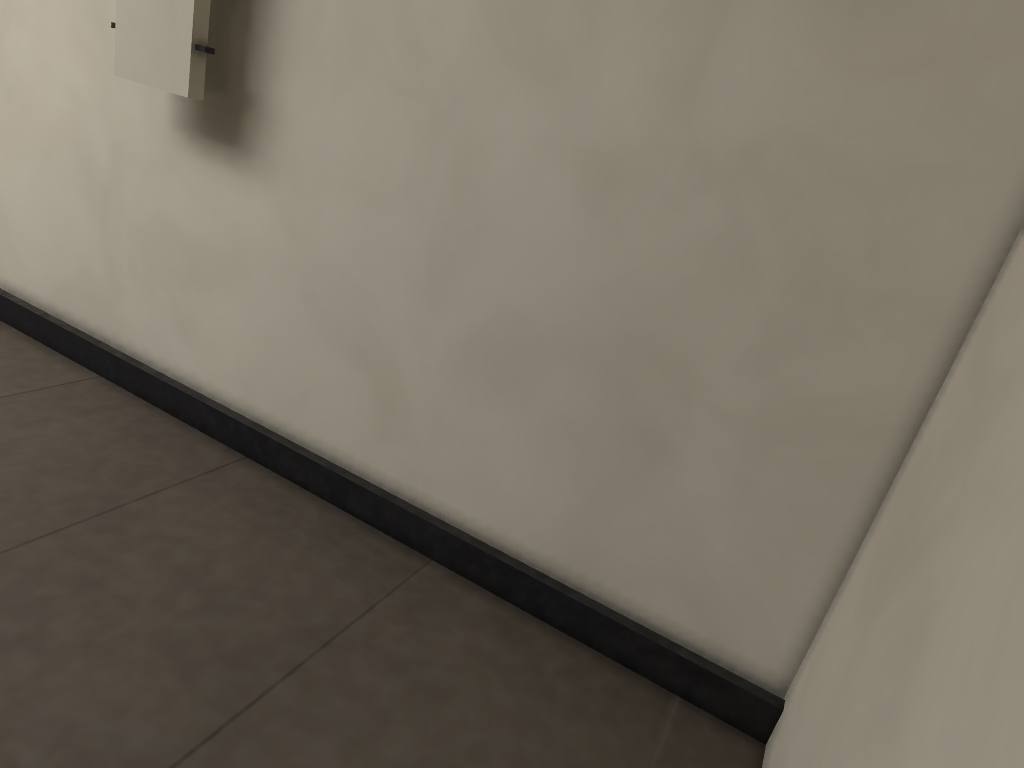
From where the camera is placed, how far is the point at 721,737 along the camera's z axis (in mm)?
1277

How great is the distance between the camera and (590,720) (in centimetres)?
123.9

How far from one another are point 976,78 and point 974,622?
31.69 inches

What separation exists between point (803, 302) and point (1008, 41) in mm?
444

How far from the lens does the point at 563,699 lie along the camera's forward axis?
4.166 feet

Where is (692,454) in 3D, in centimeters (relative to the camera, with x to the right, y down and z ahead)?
(34.4, 13.5, 128.0)

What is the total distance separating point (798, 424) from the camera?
1182 mm

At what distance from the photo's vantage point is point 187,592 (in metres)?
1.290

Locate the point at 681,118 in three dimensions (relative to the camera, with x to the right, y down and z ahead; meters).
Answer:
(0.293, -0.459, 1.161)

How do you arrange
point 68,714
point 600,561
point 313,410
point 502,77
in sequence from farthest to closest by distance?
point 313,410
point 600,561
point 502,77
point 68,714

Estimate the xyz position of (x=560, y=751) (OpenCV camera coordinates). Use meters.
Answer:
(0.084, 0.635, 1.160)

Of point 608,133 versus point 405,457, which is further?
point 405,457

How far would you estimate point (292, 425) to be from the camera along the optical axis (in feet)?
5.732

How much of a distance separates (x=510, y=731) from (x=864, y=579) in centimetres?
64.2

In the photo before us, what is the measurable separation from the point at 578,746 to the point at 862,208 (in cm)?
102.3

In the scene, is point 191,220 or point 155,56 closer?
point 155,56

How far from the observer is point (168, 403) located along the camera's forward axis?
1.878 metres

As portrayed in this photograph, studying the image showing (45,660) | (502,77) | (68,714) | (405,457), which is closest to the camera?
(68,714)

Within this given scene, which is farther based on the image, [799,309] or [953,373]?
[799,309]

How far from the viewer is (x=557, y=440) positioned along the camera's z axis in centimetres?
140.5

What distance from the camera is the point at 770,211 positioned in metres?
1.129

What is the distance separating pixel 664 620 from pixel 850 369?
62.6 cm

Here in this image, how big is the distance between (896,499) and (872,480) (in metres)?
0.093
